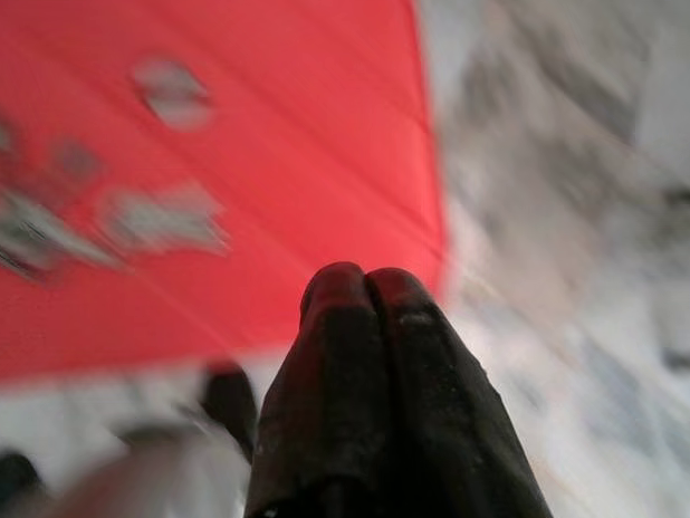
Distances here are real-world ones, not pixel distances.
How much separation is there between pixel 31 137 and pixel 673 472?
0.923 meters

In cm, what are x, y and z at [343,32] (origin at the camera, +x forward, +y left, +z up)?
(24.4, 0.1, 12.5)

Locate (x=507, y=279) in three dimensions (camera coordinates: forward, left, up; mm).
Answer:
(724, -262, -32)

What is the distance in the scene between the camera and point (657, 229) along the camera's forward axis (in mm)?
820

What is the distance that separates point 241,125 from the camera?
9.12 inches

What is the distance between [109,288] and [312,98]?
0.459 ft

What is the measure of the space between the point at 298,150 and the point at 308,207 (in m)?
0.031

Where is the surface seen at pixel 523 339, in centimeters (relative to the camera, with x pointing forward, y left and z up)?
(70.5, -27.9, -12.7)

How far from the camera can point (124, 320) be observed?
0.707 ft

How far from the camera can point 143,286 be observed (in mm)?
218

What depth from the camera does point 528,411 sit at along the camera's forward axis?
0.686m

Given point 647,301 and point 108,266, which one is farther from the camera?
point 647,301

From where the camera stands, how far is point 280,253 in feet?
0.743

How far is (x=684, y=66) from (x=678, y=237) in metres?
0.329

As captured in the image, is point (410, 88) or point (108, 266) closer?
point (108, 266)

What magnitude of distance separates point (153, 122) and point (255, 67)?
0.060 meters

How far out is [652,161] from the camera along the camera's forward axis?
82.9cm

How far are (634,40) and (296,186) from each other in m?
0.914

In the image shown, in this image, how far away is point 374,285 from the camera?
0.267 ft

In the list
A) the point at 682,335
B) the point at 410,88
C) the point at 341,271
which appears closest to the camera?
the point at 341,271

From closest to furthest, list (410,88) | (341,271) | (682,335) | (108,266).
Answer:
(341,271), (108,266), (410,88), (682,335)

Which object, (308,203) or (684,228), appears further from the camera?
(684,228)

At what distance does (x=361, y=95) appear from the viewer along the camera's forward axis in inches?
9.50
